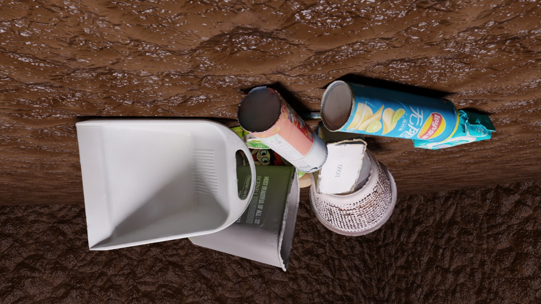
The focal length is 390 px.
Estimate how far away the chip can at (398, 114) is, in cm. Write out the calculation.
Edges: (321, 103), (458, 119)
Actual span across the line of sight ≈ 20.2 cm
Span in pixels = √((458 − 321)² + (119 − 103)²) = 138 px
Depth = focal length × actual span / span in pixels = 390 × 20.2 / 138 = 57.1 cm
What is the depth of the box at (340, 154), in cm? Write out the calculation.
Edges: (320, 122), (321, 193)
Actual span across the line of sight ≈ 14.0 cm
Span in pixels = √((321 − 320)² + (193 − 122)²) = 71 px
Depth = focal length × actual span / span in pixels = 390 × 14.0 / 71 = 76.9 cm
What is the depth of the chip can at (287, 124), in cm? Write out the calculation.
Edges: (243, 98), (326, 160)
Actual span across the line of sight ≈ 16.3 cm
Span in pixels = √((326 − 243)² + (160 − 98)²) = 104 px
Depth = focal length × actual span / span in pixels = 390 × 16.3 / 104 = 61.1 cm
